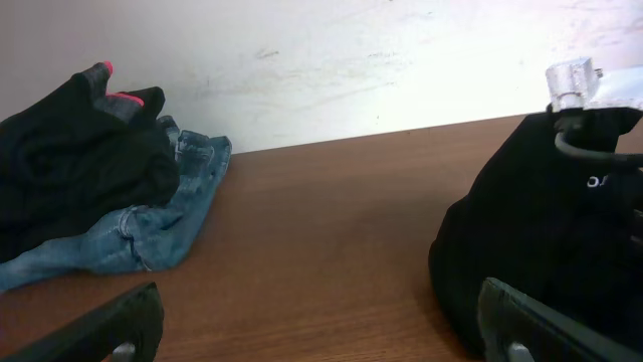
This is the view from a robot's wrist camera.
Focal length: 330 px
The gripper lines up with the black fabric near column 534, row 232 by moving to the right.
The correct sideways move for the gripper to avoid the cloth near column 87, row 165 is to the right.
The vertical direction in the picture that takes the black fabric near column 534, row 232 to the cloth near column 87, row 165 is up.
